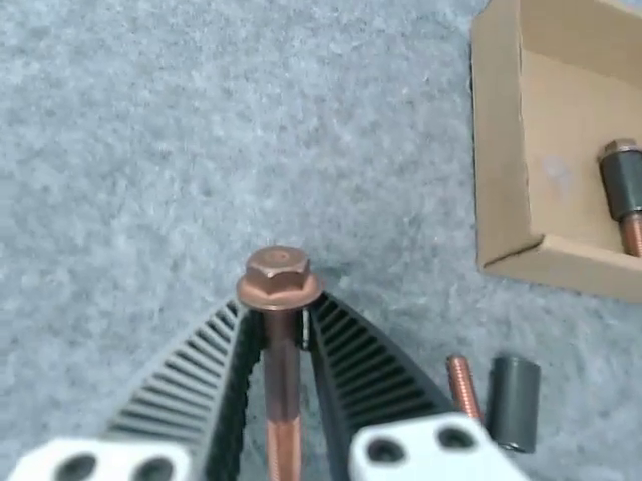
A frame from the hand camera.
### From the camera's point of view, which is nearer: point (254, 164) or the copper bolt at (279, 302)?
That's the copper bolt at (279, 302).

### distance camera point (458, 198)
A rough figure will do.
Close to 204 millimetres.

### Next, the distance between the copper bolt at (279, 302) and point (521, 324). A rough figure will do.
Looks like 116 millimetres.

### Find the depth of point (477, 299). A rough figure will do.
About 182 millimetres.

